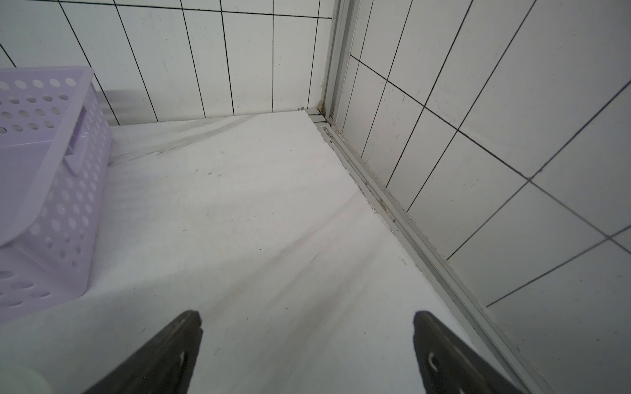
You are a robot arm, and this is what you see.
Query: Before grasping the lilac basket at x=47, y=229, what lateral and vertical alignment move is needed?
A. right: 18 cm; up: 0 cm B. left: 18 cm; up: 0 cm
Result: B.
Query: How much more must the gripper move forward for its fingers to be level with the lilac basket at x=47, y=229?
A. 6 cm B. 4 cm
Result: A.
